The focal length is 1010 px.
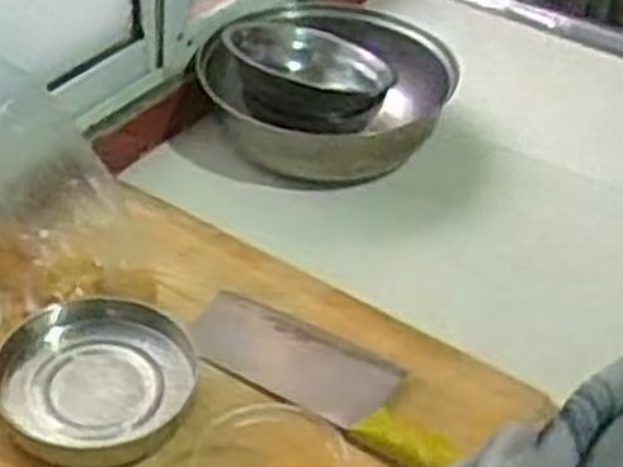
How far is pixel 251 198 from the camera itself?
100.5 cm

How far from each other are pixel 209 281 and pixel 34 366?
0.174 m

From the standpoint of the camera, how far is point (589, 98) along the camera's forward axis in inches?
42.21

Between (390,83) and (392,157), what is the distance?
0.295 ft

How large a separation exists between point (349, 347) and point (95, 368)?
0.658 ft

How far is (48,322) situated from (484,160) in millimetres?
478

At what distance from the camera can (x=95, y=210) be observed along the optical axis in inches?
31.55

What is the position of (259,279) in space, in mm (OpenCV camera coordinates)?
(-45, 40, 876)

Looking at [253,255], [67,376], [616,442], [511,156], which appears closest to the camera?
[616,442]

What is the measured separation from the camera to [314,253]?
3.123ft

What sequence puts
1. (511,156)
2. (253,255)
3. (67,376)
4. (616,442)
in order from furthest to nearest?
(511,156) → (253,255) → (67,376) → (616,442)

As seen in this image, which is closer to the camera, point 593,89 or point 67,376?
point 67,376

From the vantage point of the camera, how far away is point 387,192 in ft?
3.345

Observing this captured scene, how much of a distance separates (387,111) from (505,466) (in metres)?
0.714

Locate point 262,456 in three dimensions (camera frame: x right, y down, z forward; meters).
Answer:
(-0.035, 0.157, 0.713)

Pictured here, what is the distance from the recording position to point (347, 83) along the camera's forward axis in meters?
1.083

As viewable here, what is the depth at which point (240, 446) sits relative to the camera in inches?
28.59

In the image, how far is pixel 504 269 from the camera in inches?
37.11

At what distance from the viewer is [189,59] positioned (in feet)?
3.459

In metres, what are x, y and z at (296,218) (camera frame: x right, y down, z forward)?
(-0.015, -0.014, 0.988)

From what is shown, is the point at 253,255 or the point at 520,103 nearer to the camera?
the point at 253,255

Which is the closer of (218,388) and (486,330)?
(218,388)

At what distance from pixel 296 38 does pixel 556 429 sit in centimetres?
78.6
